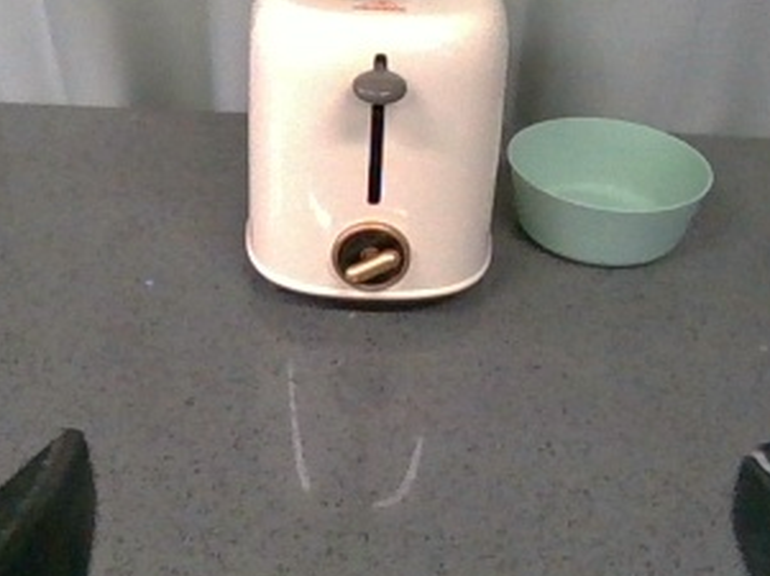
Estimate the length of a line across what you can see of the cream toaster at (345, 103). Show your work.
Real size ≈ 12.7 cm
Opposite edges: (248, 99), (503, 110)
Apparent size = √((503 - 248)² + (110 - 99)²) = 255 px
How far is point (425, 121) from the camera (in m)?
0.49
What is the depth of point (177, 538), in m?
0.42
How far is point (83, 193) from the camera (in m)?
0.68
